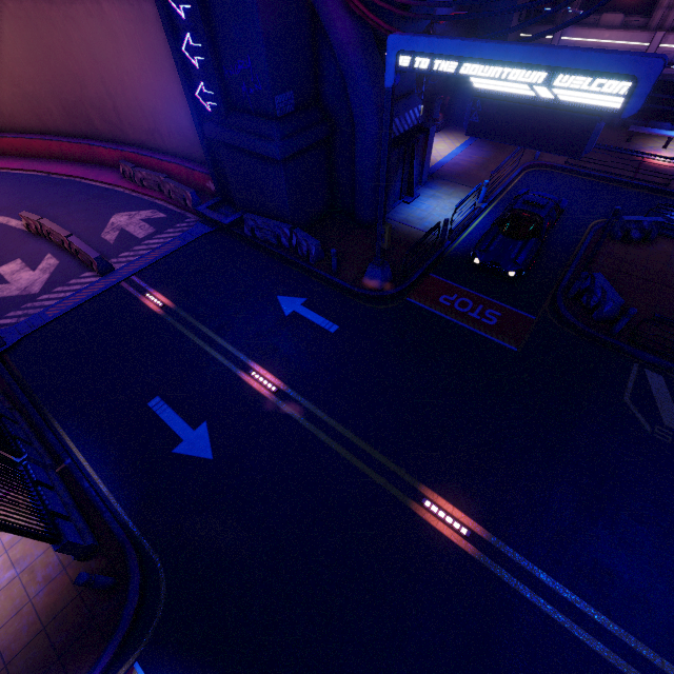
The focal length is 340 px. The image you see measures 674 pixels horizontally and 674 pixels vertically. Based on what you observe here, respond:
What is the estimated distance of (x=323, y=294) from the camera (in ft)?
42.9

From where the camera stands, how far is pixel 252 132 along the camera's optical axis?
1289 cm

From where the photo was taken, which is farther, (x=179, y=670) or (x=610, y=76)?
(x=179, y=670)

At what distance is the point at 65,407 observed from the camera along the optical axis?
10.3 meters

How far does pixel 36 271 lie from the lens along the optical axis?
14.8 meters

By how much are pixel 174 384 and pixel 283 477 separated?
15.6 feet

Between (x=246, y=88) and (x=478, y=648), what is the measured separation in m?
17.2

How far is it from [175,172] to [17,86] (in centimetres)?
1142

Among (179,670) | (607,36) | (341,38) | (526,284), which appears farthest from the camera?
(607,36)

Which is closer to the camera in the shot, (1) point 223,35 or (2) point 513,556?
(2) point 513,556

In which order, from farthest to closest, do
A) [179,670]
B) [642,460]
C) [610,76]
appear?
1. [642,460]
2. [179,670]
3. [610,76]

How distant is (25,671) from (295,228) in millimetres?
14860

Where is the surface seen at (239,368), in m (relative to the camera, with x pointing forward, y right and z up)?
(10.96, -3.17, -1.01)

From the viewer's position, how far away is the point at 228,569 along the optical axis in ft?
24.4

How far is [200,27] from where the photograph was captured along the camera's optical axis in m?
11.5

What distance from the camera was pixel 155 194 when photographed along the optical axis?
18672 mm

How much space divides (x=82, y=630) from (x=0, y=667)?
1.44m

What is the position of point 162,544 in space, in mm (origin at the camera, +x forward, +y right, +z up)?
(7793, -4030, -4810)

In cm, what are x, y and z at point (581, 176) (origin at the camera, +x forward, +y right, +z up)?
(1834, 1333, 874)

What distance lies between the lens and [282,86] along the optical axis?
11945mm

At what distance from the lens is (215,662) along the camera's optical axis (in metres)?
6.48

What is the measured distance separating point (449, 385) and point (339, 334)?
13.0ft

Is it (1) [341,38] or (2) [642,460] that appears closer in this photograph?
(2) [642,460]
